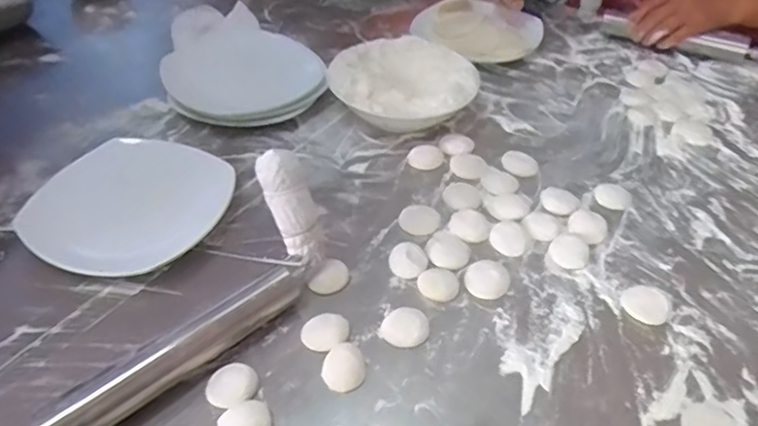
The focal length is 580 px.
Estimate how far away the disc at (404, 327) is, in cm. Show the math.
Endpoints: (378, 330), (429, 330)
True size ≈ 4.2 cm
Size in pixels = 429 - 378 = 51 px
Depth = focal length × true size / size in pixels = 580 × 4.2 / 51 = 47.8 cm
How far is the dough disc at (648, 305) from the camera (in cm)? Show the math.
Endpoints: (620, 304), (671, 304)
True size ≈ 4.6 cm
Size in pixels = 671 - 620 = 51 px
Depth = focal length × true size / size in pixels = 580 × 4.6 / 51 = 52.3 cm
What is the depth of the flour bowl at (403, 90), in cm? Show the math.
Endpoints: (329, 89), (479, 71)
True size ≈ 18.0 cm
Size in pixels = √((479 - 329)² + (89 - 71)²) = 151 px
Depth = focal length × true size / size in pixels = 580 × 18.0 / 151 = 69.1 cm
